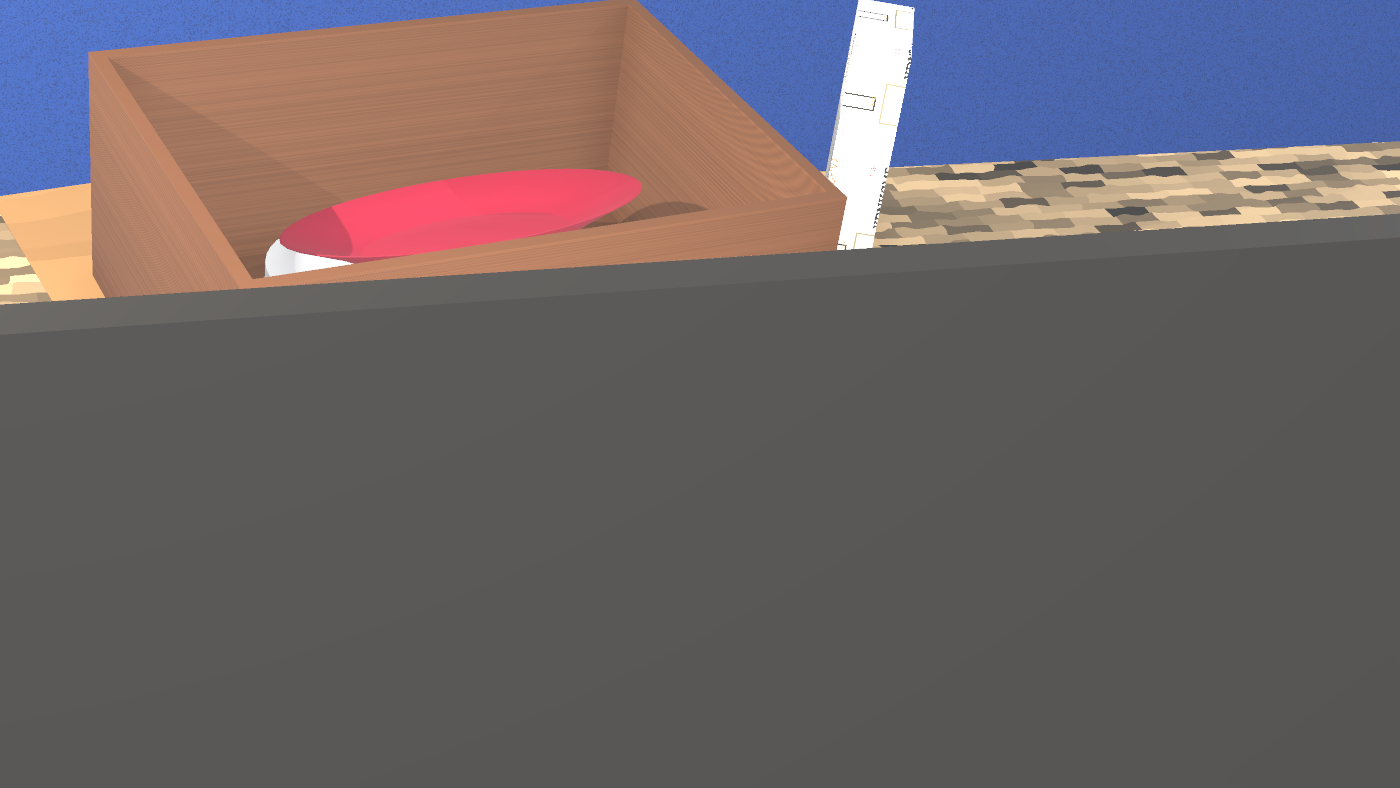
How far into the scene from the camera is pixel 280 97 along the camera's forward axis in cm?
151.9

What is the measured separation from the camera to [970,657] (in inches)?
42.42

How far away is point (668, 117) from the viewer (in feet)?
5.22

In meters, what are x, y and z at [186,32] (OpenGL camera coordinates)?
(-0.434, 0.306, -1.882)

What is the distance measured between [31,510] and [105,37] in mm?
1098

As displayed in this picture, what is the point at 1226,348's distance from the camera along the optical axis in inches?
39.91

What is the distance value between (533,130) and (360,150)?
135 millimetres

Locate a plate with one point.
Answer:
[460, 213]

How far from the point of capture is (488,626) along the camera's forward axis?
3.148ft

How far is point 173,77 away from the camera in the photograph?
4.826 feet

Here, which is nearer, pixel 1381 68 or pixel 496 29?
pixel 496 29

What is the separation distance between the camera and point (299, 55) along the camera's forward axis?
150.8 cm

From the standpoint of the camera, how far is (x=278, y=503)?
88.4 centimetres

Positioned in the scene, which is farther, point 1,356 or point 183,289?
point 183,289

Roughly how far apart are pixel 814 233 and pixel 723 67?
69.1 centimetres

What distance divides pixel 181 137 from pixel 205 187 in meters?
0.04

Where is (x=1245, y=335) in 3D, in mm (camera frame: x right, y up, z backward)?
(248, 27, -1013)

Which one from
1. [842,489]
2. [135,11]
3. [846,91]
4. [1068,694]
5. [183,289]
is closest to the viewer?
[842,489]
